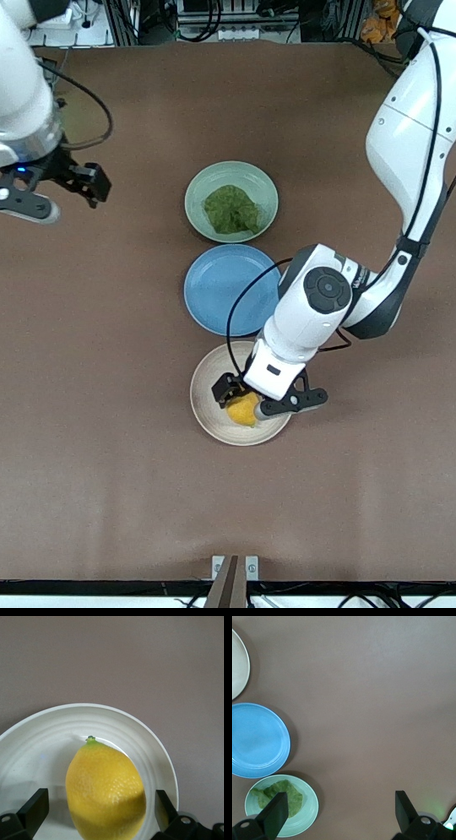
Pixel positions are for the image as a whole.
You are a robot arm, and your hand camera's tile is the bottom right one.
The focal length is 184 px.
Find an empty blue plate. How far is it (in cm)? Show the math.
Location: (249, 740)
Edges: (243, 778), (260, 705)
Apparent size = sqrt((260 - 243)^2 + (778 - 705)^2) = 75 px
True size: about 19.7 cm
Depth = focal length * true size / apparent size = 184 * 19.7 / 75 = 48.3 cm
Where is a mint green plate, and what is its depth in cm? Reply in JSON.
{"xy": [308, 811], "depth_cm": 53.2}
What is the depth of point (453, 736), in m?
0.533
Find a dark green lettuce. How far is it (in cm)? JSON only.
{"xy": [295, 799], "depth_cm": 51.5}
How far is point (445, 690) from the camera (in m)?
0.501
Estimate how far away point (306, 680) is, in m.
0.462
